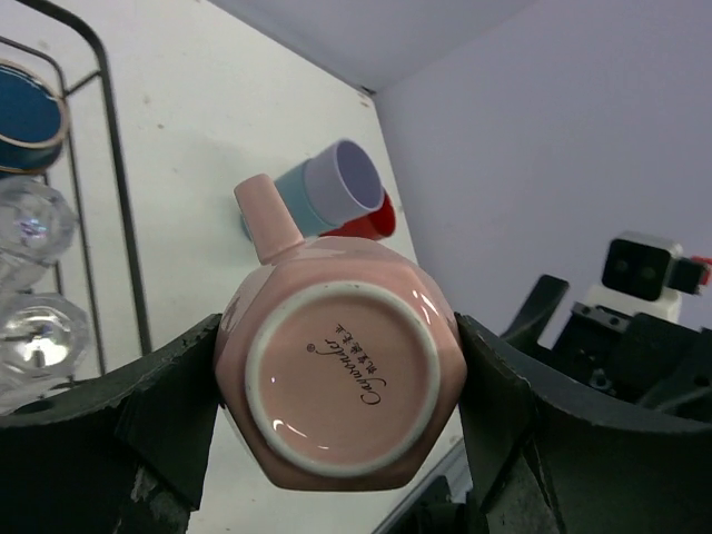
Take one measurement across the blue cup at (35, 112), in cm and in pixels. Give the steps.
Physical size ≈ 5.5 cm
Endpoints: (35, 76), (35, 174)
Size in the image = 174 − 76 = 98 px
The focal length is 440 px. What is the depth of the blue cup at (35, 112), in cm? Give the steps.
Distance from the camera = focal length × physical size ÷ size in the image = 440 × 5.5 ÷ 98 = 24.7 cm
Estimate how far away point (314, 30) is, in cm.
72.6
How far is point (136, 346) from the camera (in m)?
0.350
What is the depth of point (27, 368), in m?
0.209
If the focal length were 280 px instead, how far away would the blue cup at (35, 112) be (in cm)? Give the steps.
Distance from the camera = focal length × physical size ÷ size in the image = 280 × 5.5 ÷ 98 = 15.7 cm
